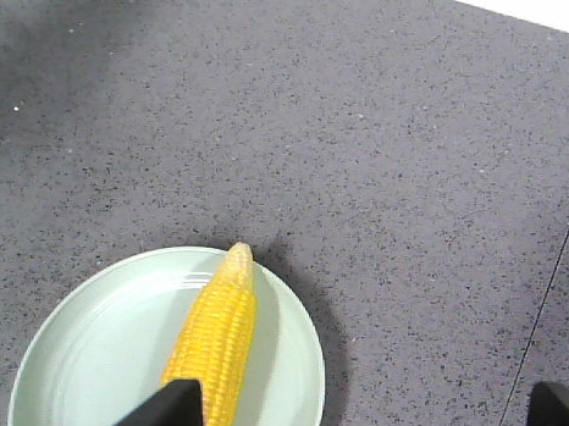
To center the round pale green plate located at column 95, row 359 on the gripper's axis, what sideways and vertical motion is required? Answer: 17.9 cm left, then 12.8 cm down.
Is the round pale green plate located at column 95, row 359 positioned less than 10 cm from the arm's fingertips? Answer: No.
